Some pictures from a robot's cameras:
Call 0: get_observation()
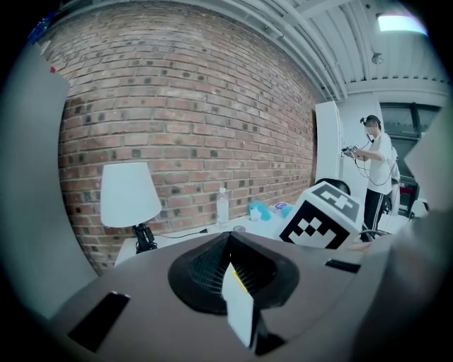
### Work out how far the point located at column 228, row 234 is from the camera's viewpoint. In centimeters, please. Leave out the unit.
9.9

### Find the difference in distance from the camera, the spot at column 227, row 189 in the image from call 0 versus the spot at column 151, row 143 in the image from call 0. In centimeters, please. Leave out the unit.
22.1

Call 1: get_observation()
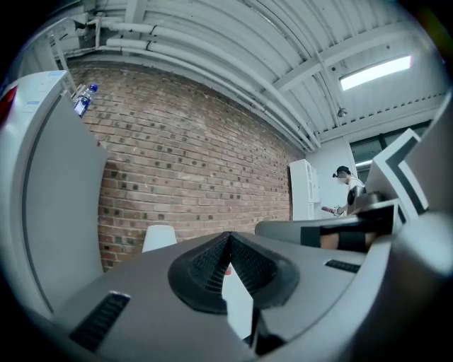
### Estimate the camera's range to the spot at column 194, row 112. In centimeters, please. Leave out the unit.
86.6

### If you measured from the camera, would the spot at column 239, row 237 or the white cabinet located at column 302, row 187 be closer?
spot at column 239, row 237

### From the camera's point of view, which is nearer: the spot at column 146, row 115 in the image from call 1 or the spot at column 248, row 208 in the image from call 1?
spot at column 146, row 115 in the image from call 1

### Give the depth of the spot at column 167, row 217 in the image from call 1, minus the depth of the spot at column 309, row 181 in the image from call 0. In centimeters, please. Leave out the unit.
-55.1

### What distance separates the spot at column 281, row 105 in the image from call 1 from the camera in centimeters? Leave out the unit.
125.3

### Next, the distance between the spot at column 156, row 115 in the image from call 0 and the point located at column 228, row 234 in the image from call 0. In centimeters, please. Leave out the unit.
54.2

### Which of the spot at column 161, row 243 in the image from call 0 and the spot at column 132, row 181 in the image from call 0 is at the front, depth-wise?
spot at column 132, row 181 in the image from call 0

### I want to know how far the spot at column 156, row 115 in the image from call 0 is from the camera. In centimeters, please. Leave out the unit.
37.9

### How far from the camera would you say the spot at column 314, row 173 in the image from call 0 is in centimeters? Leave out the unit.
123.6

